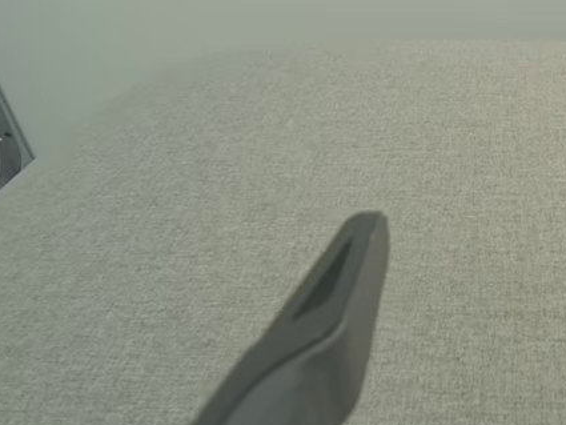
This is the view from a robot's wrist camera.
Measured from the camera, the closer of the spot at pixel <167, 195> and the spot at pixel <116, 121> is the spot at pixel <167, 195>.
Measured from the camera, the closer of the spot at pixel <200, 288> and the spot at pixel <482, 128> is the spot at pixel <200, 288>.
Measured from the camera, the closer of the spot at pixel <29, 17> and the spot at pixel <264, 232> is the spot at pixel <264, 232>.
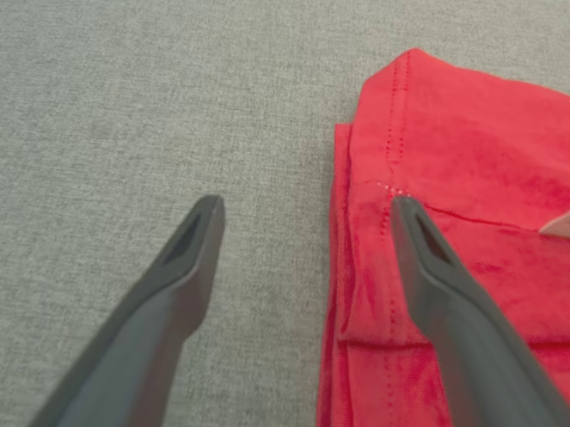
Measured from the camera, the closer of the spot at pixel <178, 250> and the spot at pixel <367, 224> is the spot at pixel <178, 250>.
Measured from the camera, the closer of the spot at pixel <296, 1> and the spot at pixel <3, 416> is the spot at pixel <3, 416>.
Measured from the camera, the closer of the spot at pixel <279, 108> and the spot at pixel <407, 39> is the spot at pixel <279, 108>.
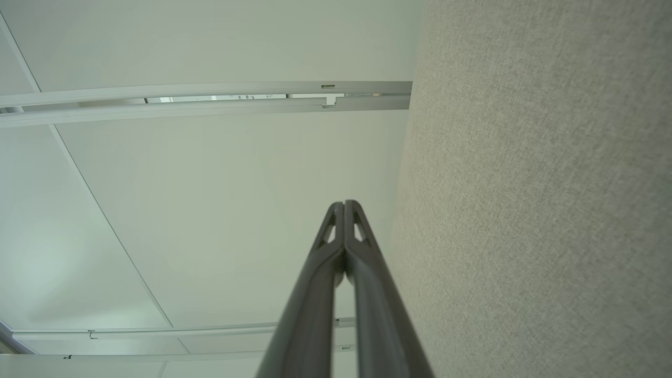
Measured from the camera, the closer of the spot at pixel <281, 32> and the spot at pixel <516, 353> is the spot at pixel <516, 353>.
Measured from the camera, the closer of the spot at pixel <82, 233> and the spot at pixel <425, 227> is the spot at pixel <425, 227>.
